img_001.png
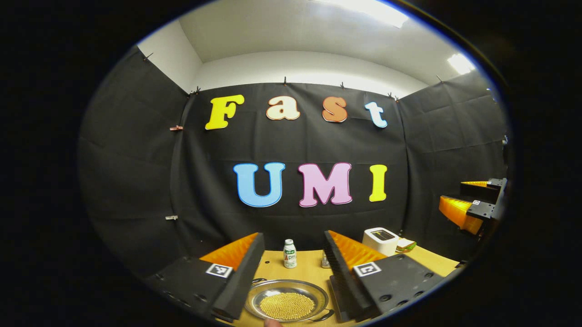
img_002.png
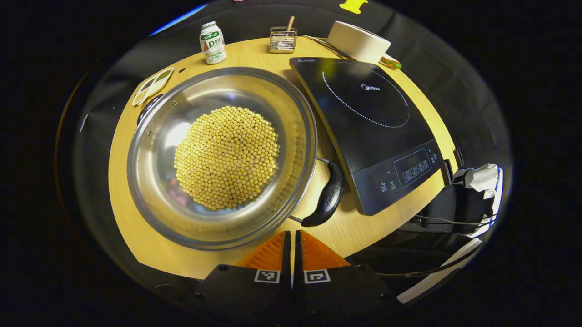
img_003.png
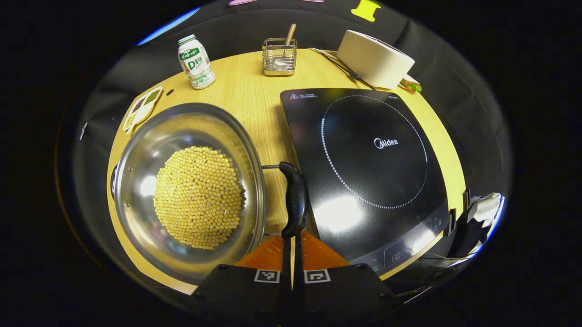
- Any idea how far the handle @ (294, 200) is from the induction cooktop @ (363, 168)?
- The distance is about 9.8 cm.
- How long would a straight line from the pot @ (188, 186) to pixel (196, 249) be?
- About 11.5 cm.
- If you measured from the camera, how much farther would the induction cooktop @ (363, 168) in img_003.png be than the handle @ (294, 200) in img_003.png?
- Depth difference is 3.8 cm.
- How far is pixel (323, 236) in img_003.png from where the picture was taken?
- I'd say 13.7 cm.
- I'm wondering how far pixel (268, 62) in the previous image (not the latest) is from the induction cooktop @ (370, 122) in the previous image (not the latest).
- 30.6 cm
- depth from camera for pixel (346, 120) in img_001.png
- About 96.1 cm.
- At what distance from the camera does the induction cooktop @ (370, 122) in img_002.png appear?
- 19.1 cm from the camera.
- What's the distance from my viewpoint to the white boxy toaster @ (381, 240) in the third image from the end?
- About 50.4 cm from the camera.
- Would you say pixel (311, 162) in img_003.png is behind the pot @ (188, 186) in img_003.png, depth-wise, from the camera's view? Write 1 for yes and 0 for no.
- 0
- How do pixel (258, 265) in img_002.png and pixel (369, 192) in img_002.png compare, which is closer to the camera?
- Pretty sure it's pixel (258, 265) in img_002.png.
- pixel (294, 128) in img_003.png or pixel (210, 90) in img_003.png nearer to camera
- It looks like pixel (294, 128) in img_003.png is nearer.
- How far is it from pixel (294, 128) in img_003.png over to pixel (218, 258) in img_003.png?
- ~22.8 cm
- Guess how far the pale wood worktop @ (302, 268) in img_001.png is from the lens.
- Estimated at 55.9 cm.
